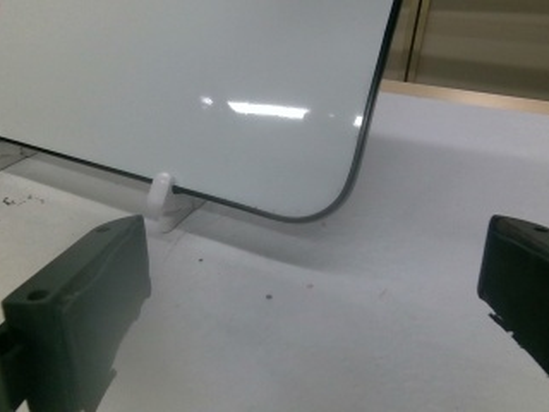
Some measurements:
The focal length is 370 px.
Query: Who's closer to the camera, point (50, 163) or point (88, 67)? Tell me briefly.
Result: It's point (88, 67).
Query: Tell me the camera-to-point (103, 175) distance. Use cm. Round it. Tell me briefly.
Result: I'd say 28 centimetres.
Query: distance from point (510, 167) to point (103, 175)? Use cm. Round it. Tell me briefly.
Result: 30 centimetres
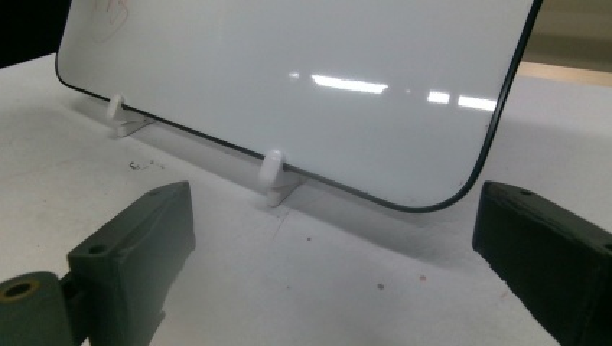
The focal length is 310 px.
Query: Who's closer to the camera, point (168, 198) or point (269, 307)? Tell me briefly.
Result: It's point (168, 198).
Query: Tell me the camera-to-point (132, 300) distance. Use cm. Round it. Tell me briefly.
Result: I'd say 6 centimetres.
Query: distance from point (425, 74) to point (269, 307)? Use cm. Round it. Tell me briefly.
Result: 14 centimetres
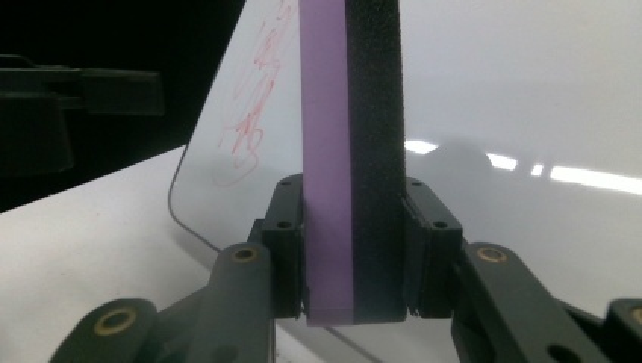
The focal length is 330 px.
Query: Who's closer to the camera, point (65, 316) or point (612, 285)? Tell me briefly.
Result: It's point (612, 285).
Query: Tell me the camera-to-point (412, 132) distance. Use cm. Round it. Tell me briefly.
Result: I'd say 19 centimetres.
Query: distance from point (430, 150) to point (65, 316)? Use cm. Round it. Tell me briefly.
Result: 29 centimetres
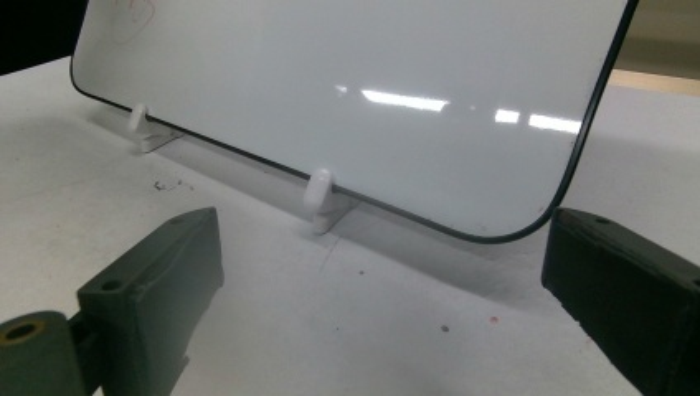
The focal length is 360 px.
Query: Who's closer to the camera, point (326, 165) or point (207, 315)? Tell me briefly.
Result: It's point (207, 315).
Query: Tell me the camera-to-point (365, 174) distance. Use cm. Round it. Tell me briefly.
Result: I'd say 18 centimetres.
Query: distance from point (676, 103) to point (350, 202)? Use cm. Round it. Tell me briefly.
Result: 28 centimetres
